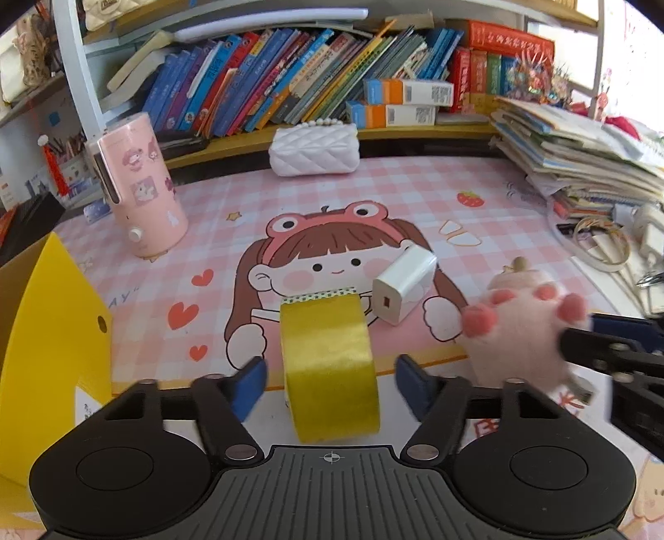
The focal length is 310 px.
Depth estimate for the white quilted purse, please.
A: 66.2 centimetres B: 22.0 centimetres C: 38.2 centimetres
C
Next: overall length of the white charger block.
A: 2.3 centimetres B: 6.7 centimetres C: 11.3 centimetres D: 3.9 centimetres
B
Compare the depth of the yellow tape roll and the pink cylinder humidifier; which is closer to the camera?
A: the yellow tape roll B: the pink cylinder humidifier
A
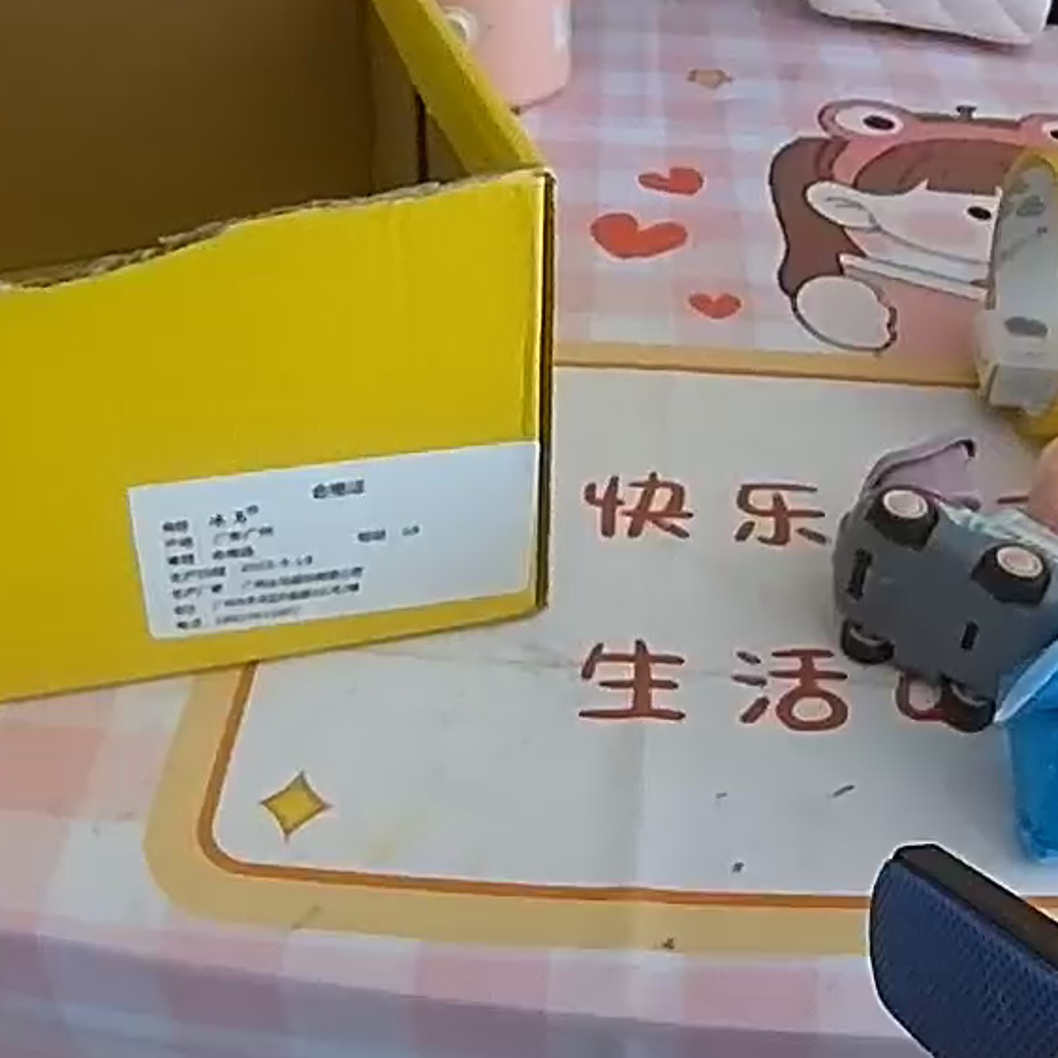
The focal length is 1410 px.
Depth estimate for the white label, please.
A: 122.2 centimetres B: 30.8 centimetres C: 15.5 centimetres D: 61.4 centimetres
B
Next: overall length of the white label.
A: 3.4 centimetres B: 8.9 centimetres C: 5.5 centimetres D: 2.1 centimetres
B
